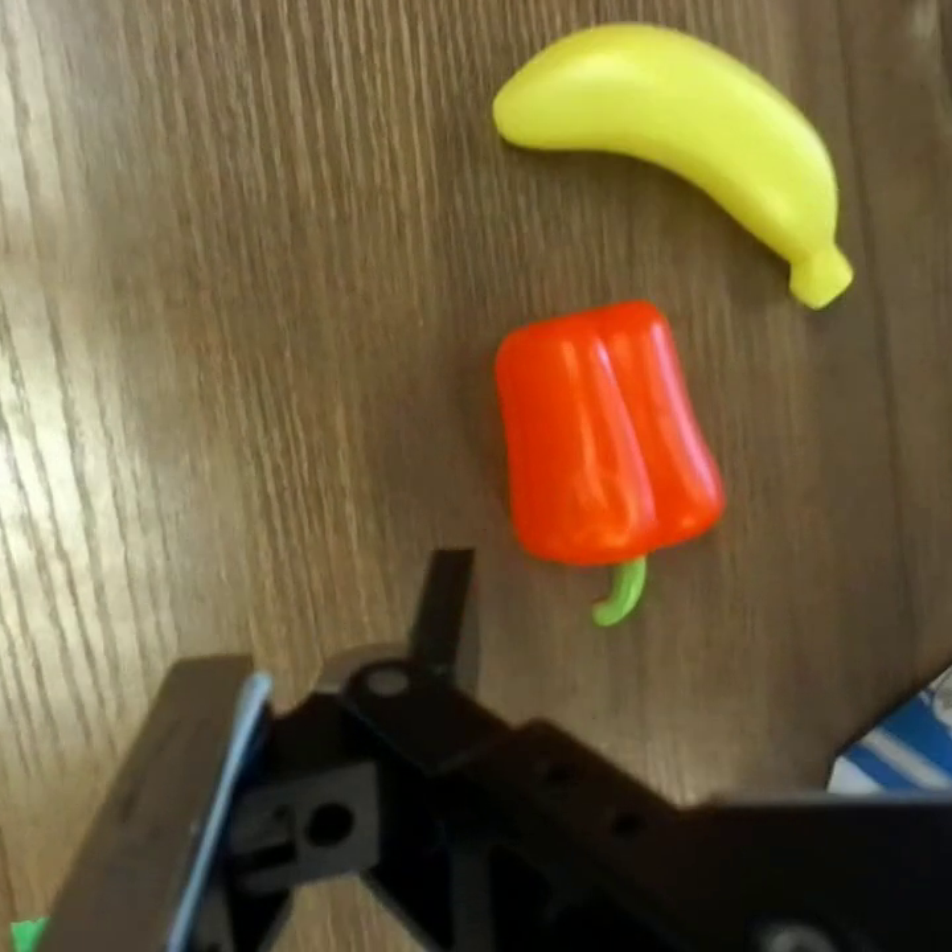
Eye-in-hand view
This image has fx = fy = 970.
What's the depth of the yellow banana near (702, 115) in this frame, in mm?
217 mm
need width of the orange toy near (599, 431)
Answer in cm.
4.7 cm
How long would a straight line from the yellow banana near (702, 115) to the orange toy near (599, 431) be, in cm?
7.4 cm
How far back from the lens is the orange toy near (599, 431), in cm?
22.0 cm
